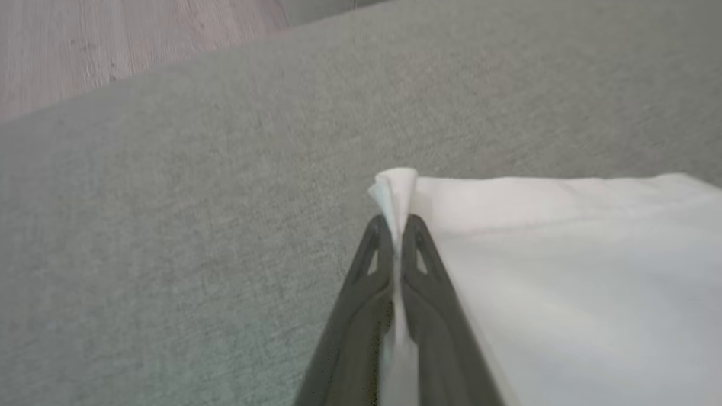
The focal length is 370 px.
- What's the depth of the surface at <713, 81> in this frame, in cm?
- 14.1 cm
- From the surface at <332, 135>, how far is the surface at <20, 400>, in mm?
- 131 mm
